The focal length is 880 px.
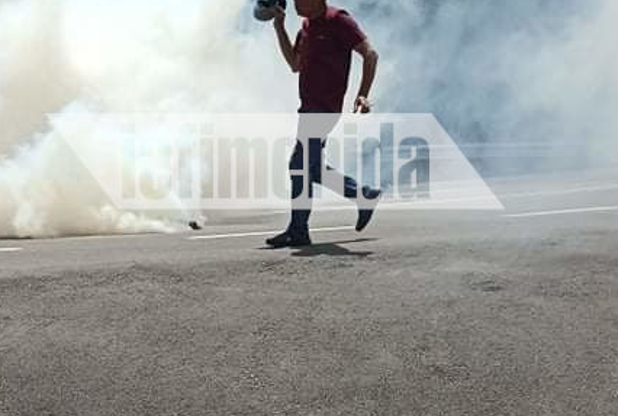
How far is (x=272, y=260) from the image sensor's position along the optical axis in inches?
198

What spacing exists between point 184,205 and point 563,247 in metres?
3.22

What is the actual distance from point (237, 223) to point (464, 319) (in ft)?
12.3

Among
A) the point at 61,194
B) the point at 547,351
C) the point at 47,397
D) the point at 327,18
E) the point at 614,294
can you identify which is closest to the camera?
the point at 47,397

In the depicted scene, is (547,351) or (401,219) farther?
(401,219)

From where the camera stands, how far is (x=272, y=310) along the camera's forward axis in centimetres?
402

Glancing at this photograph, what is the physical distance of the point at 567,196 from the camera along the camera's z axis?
886 cm

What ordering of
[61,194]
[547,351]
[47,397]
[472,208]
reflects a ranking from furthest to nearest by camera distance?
[472,208] > [61,194] > [547,351] > [47,397]

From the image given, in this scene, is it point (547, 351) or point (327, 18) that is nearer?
point (547, 351)

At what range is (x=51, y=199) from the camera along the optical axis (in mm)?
6756

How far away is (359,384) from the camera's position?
3325 millimetres

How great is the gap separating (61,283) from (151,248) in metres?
1.30

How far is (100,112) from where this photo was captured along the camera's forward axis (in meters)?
7.50

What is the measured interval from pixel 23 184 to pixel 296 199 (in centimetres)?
244

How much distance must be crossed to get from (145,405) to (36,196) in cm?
401

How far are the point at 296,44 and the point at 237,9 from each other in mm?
3497

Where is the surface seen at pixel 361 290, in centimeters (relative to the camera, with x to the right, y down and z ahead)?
(26, 40, 437)

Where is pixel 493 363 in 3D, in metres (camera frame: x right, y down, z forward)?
(0.73, 0.61, 3.55)

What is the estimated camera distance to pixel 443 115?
550 inches

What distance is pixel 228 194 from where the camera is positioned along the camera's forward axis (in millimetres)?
8520

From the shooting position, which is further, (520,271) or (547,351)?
(520,271)

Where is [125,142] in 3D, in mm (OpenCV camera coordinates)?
(-1507, -535, 7150)

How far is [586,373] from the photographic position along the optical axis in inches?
138
